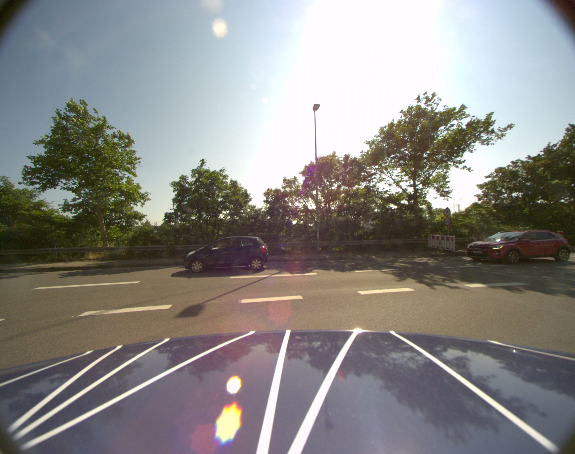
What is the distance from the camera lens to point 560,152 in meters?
18.2

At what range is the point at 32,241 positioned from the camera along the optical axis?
12.4 m

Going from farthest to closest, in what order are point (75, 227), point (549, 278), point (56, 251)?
1. point (75, 227)
2. point (56, 251)
3. point (549, 278)

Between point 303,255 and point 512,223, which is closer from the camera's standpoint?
point 303,255

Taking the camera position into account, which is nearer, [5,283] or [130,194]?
[5,283]

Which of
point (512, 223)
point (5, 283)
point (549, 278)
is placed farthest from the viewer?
point (512, 223)

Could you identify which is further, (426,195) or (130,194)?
(426,195)

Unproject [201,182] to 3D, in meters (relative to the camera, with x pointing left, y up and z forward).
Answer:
(5.96, 3.19, 13.89)

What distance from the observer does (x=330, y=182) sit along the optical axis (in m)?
16.8

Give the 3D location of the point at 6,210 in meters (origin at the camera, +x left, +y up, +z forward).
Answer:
(18.30, 1.20, 13.12)

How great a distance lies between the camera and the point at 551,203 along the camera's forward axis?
16816mm

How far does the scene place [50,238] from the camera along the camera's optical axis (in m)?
12.9

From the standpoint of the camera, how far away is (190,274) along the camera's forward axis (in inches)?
353

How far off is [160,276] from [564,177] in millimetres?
31132

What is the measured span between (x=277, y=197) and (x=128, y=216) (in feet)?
43.8

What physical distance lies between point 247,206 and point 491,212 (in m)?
23.5

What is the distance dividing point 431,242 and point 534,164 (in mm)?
16638

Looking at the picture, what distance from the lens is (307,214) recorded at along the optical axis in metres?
16.0

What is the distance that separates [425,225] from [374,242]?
4.60m

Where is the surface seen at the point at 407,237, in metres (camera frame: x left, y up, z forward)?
(-8.80, -0.59, 15.00)

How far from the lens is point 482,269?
29.0 feet

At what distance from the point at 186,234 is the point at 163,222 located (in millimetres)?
2137

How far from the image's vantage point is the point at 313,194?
17396 millimetres
